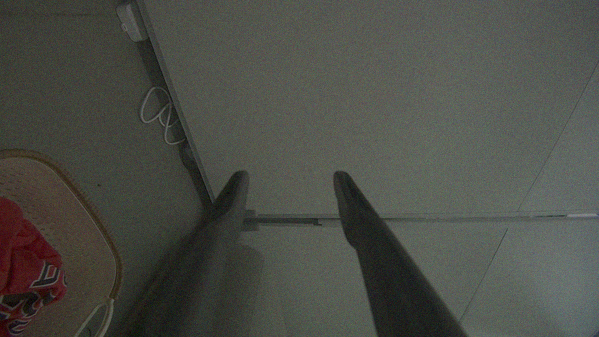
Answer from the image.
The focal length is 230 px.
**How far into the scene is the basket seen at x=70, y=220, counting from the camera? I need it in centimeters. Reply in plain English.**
Around 35.2 cm.

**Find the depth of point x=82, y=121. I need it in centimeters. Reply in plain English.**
It's about 47.8 cm away.

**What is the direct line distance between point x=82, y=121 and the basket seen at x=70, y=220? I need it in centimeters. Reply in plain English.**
About 24.5 cm apart.

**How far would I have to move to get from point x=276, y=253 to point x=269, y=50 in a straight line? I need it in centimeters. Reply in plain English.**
Close to 86.8 cm.

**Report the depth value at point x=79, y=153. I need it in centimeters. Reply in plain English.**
Roughly 47.0 cm.

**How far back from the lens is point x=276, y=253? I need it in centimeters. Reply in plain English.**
About 107.1 cm from the camera.

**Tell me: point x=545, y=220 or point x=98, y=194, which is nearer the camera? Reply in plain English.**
Point x=98, y=194, by the look of it.

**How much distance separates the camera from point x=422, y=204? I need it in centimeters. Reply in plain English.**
84.6 cm from the camera.

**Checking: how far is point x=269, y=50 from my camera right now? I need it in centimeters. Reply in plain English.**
Roughly 60.5 cm.

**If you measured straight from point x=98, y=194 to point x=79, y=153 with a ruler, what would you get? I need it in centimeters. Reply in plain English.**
Looks like 10.2 cm.

